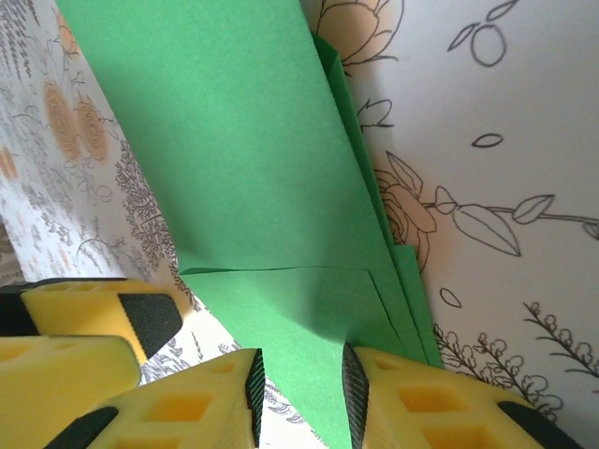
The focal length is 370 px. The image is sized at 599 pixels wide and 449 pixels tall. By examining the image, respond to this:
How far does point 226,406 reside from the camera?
62mm

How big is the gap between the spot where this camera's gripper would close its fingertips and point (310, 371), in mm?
15

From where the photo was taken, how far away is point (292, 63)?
7.0cm

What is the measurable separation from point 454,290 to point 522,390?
0.021 metres

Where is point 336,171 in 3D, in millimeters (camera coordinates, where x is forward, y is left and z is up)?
(74, -7, 11)

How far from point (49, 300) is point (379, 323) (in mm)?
132

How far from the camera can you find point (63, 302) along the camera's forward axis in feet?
0.469

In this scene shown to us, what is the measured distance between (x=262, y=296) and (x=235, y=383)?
40 mm

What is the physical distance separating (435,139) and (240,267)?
7.0 cm

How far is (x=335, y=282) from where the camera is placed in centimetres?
8.6

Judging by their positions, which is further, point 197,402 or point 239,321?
point 239,321

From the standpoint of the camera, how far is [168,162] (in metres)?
0.116

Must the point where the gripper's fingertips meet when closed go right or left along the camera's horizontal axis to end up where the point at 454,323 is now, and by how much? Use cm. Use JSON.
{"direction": "right", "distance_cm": 2.8}

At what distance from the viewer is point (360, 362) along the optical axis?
3.11 inches

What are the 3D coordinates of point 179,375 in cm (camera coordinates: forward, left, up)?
(7.4, 2.5, -3.1)

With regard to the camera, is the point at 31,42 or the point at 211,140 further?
the point at 31,42

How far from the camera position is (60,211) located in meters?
0.250

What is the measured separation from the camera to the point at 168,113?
105 mm

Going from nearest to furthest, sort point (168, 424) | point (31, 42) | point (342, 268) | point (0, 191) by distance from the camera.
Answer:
point (168, 424), point (342, 268), point (31, 42), point (0, 191)

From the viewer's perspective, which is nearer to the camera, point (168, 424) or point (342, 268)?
point (168, 424)

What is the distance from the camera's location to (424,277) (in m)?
0.072

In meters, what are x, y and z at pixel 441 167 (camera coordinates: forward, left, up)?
(0.062, -0.024, 0.010)

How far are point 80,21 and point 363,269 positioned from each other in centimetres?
12.2

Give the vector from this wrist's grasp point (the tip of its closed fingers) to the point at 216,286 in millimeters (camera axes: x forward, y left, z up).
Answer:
(31, 30, 14)

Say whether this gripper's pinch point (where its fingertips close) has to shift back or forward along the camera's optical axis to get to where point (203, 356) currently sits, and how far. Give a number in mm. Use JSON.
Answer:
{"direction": "forward", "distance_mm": 67}

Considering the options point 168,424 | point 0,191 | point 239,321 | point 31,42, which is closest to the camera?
point 168,424

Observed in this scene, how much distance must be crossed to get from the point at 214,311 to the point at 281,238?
0.179 ft
